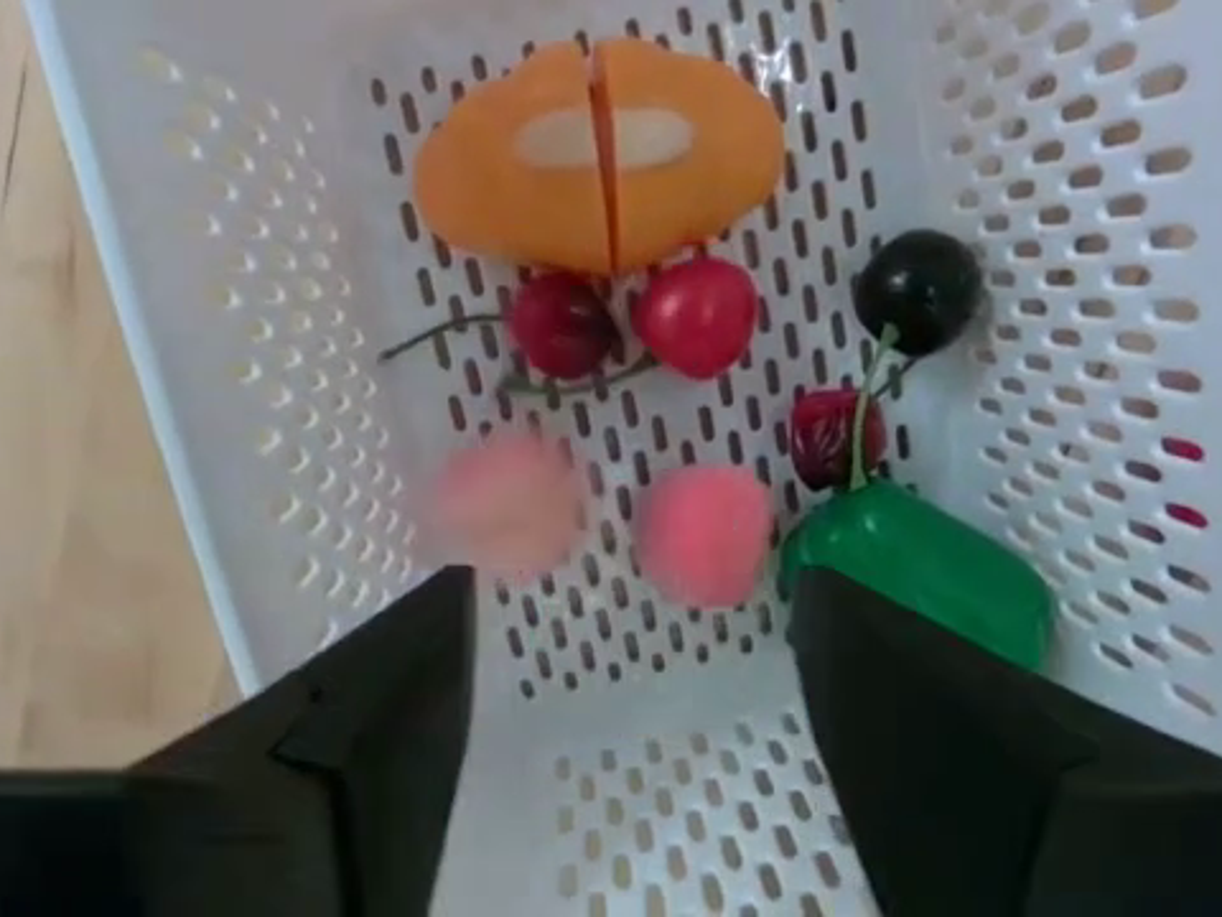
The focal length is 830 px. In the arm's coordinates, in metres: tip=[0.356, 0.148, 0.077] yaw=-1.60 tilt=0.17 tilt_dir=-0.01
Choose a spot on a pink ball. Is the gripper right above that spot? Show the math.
Pink ball: at (703, 531)
Spot straight below the gripper: (622, 485)
Offset right in the image ≈ 0.016 m
Offset up in the image ≈ -0.006 m
Image right, in the arm's axes = (cos(yaw), sin(yaw)) = (cos(-1.60), sin(-1.60)) = (-0.029, -1.000)
Image up, in the arm's axes = (-sin(yaw), cos(yaw)) = (1.000, -0.029)
Move = offset right · image right + offset up · image up = 0.016 · (-0.029, -1.000) + (-0.006) · (1.000, -0.029) = (-0.006, -0.016) m
Goal = tip + move = (0.356, 0.148) + (-0.006, -0.016) = (0.350, 0.132) m
Distance to move = √((-0.006)² + (-0.016)²) = 0.017 m
Lined up (within 0.02 m)? 0.017 < 0.02, so yes
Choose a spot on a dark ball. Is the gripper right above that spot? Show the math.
Dark ball: at (920, 286)
Spot straight below the gripper: (622, 485)
Offset right in the image ≈ 0.059 m
Offset up in the image ≈ 0.044 m
Image right, in the arm's axes = (cos(yaw), sin(yaw)) = (cos(-1.60), sin(-1.60)) = (-0.029, -1.000)
Image up, in the arm's axes = (-sin(yaw), cos(yaw)) = (1.000, -0.029)
Move = offset right · image right + offset up · image up = 0.059 · (-0.029, -1.000) + 0.044 · (1.000, -0.029) = (0.042, -0.060) m
Goal = tip + move = (0.356, 0.148) + (0.042, -0.060) = (0.398, 0.088) m
Distance to move = √(0.042² + (-0.060)²) = 0.073 m
Lined up (within 0.02 m)? 0.073 ≥ 0.02, so no
